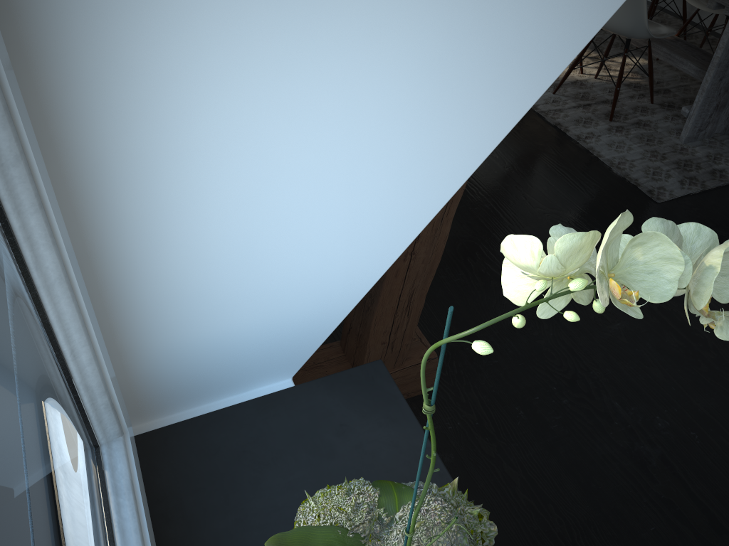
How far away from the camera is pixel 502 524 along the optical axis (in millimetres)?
1653

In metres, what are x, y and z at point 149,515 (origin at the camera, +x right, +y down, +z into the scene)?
(-0.20, 0.22, 0.58)

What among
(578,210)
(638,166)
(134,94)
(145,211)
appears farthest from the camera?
(638,166)

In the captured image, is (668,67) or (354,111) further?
(668,67)

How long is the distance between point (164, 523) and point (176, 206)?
321mm

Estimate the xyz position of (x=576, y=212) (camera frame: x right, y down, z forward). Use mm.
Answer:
(919, -264, 2740)

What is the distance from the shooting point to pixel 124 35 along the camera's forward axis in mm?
455

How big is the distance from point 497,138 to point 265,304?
306 mm

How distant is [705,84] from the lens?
3.03m

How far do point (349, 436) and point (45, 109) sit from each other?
455mm

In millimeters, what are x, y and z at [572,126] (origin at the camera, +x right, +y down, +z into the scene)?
(1093, -768, 3313)

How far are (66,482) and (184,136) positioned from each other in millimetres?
4391

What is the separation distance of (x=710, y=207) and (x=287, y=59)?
2.80 meters

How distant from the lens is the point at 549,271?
291 mm

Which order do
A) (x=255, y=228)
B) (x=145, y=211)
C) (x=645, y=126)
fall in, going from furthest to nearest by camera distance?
(x=645, y=126), (x=255, y=228), (x=145, y=211)

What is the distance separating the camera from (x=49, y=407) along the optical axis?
4.33 meters

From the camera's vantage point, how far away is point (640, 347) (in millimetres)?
2153

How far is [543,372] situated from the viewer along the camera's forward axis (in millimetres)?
2051

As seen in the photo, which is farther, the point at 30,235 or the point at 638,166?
the point at 638,166

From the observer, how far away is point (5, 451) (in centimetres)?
460

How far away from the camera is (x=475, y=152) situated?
669 millimetres

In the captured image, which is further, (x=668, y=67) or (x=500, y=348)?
(x=668, y=67)

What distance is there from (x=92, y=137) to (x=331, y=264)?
28cm
